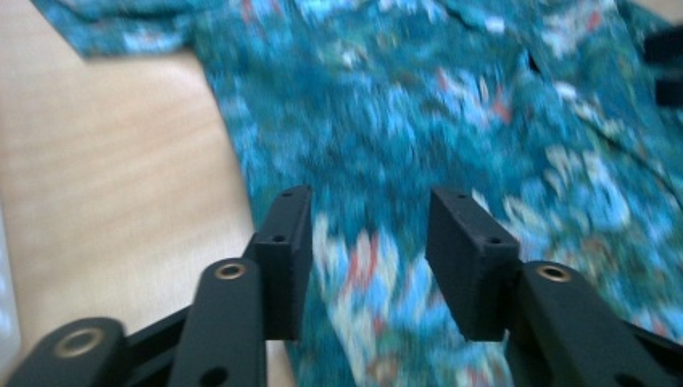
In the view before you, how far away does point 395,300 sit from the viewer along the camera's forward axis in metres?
0.14

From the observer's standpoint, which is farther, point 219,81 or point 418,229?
point 219,81

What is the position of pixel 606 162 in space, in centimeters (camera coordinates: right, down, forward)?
(14.6, -1.7, 19.1)

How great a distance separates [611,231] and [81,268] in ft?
0.76

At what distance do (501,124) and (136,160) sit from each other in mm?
194

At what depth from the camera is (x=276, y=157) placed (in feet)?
0.56

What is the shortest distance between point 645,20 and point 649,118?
0.13m

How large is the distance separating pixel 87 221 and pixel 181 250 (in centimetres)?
4.1

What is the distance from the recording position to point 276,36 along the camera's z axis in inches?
8.83

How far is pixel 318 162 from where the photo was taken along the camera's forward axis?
0.17 meters

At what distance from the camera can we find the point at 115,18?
0.22 meters

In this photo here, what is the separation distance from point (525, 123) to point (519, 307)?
0.17 meters

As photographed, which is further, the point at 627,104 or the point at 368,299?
the point at 627,104

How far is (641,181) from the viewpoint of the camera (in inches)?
7.33

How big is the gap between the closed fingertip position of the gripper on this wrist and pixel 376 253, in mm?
42

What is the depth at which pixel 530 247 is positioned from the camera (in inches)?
6.28

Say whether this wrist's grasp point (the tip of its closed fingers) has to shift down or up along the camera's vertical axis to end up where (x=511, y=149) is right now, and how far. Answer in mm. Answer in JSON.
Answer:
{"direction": "up", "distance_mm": 32}

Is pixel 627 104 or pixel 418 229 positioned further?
pixel 627 104

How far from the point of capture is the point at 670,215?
175 mm

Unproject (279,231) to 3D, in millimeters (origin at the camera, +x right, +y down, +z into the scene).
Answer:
(-14, 8, 77)

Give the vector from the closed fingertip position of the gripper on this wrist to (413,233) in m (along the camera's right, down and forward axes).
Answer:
(0.023, 0.010, 0.044)

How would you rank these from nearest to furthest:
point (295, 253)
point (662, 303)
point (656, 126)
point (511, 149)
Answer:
1. point (295, 253)
2. point (662, 303)
3. point (511, 149)
4. point (656, 126)

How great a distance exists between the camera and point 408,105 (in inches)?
7.94

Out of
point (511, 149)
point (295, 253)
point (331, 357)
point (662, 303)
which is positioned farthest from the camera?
point (511, 149)

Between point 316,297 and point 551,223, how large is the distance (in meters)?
0.12

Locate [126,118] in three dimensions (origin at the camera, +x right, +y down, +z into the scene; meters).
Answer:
(-0.108, -0.038, 0.175)

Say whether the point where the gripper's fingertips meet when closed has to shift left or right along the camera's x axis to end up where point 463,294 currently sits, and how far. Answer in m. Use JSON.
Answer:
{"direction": "right", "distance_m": 0.018}
